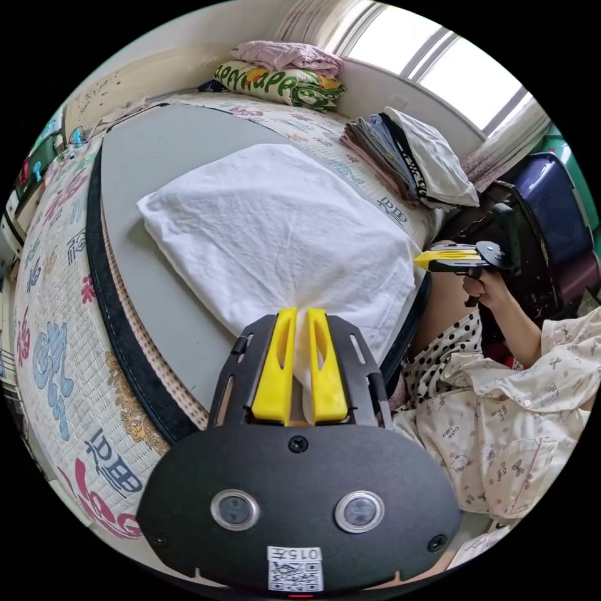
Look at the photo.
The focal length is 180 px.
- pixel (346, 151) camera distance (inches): 25.7
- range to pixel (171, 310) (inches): 8.6
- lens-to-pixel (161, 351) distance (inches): 7.8
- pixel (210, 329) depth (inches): 9.4
